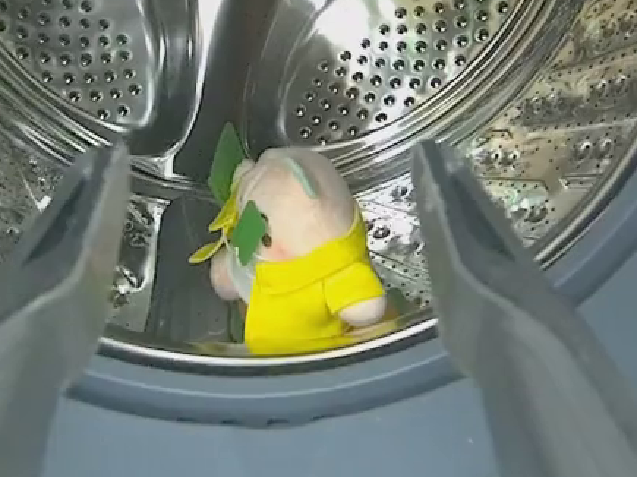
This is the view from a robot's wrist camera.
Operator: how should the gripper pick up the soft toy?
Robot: Gently, around the body, not by the leaves
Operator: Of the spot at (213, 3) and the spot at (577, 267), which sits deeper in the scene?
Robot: spot at (213, 3)
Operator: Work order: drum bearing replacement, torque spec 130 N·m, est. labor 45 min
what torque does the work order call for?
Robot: The work order calls for 130 N·m.
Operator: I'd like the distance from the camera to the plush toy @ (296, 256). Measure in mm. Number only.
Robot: 385
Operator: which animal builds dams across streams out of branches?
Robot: The beaver
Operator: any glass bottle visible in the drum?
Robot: No, none visible
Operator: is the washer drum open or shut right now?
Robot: Open
